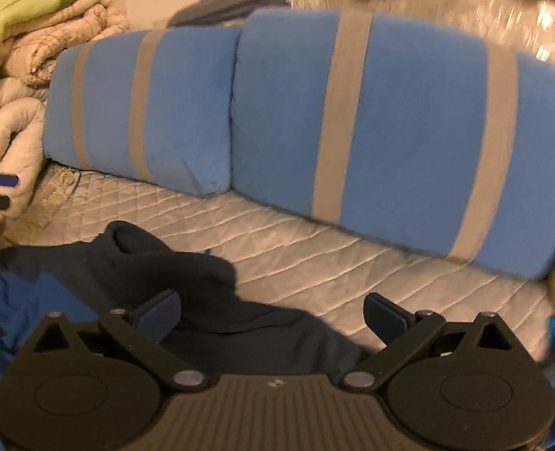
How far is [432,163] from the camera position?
12.74 inches

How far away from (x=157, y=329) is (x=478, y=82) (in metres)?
0.393

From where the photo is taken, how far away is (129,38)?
44.0 cm

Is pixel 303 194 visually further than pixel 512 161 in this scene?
Yes

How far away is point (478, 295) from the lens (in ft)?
1.057

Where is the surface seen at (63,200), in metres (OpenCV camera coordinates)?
(-0.514, -0.061, 0.562)

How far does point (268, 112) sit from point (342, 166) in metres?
0.135

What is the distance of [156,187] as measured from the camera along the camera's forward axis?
0.569 metres

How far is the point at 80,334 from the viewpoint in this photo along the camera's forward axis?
0.230ft

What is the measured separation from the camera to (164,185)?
550mm

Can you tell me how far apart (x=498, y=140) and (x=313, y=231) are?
0.995ft

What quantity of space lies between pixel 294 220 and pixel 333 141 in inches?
5.80

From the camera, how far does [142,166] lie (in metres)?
0.529

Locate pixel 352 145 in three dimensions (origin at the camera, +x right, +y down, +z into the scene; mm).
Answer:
(99, -105, 365)

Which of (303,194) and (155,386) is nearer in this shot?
(155,386)

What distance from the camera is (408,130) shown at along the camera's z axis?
1.055 ft

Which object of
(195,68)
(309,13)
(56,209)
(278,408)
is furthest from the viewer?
(56,209)

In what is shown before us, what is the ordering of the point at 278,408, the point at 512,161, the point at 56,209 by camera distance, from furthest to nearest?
the point at 56,209 > the point at 512,161 > the point at 278,408

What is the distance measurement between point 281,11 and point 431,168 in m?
0.318

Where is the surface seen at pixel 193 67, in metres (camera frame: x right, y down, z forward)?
(-0.142, -0.268, 0.429)

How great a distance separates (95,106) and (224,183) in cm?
34.4

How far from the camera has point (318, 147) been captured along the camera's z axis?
1.277ft
